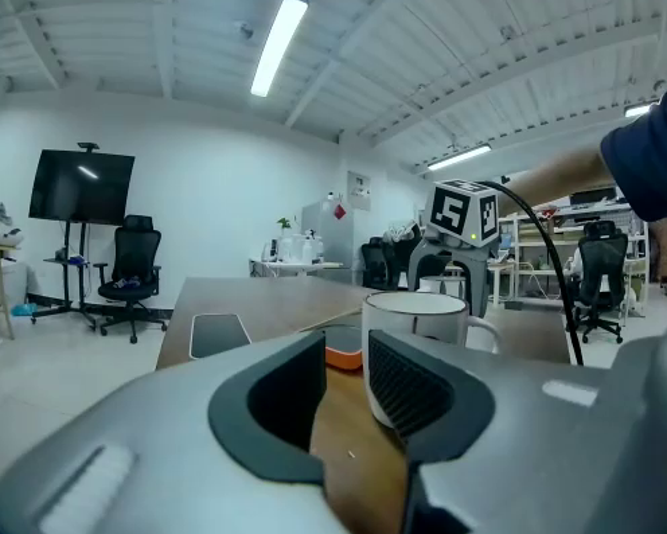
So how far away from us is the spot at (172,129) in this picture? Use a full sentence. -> The spot at (172,129) appears at a camera distance of 6 ft.
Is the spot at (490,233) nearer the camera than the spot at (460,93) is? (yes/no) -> yes
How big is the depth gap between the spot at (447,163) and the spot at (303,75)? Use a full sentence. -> The camera's distance to the spot at (447,163) is greater than its distance to the spot at (303,75) by 4 ft.
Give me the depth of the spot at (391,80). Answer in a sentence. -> The camera's distance to the spot at (391,80) comes out to 6 ft.
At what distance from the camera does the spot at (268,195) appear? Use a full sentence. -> The camera sees the spot at (268,195) at a depth of 9 ft.
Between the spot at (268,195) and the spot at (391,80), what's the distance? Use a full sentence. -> From the spot at (268,195) to the spot at (391,80) it is 7 ft.
